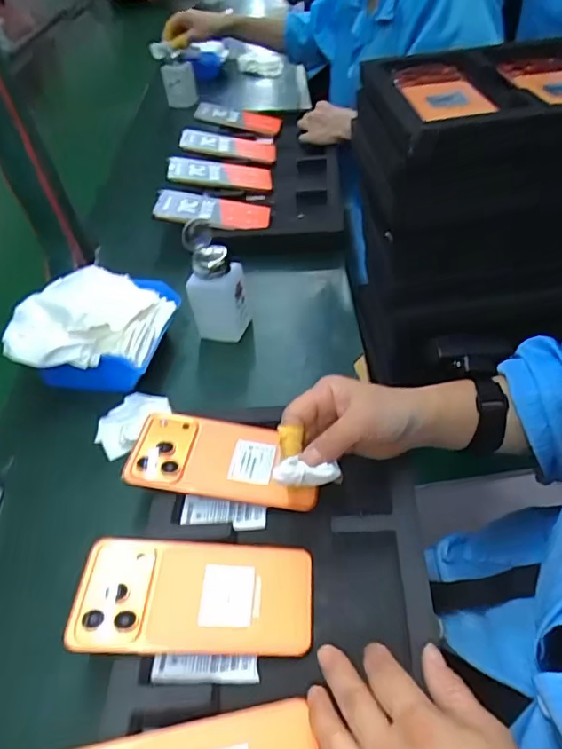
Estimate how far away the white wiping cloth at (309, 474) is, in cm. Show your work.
Edges: (272, 471), (341, 471)
True span across the line of sight ≈ 5.3 cm
Apparent span = 341 - 272 = 69 px
Focal length ≈ 520 px
Distance from the camera = focal length × true span / apparent span = 520 × 5.3 / 69 = 39.9 cm
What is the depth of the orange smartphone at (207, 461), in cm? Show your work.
Edges: (125, 462), (318, 492)
True span across the line of sight ≈ 17.2 cm
Apparent span = √((318 - 125)² + (492 - 462)²) = 195 px
Distance from the camera = focal length × true span / apparent span = 520 × 17.2 / 195 = 45.9 cm
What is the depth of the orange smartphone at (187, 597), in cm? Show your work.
Edges: (74, 597), (312, 604)
True span across the line of sight ≈ 17.1 cm
Apparent span = √((312 - 74)² + (604 - 597)²) = 238 px
Distance from the camera = focal length × true span / apparent span = 520 × 17.1 / 238 = 37.4 cm
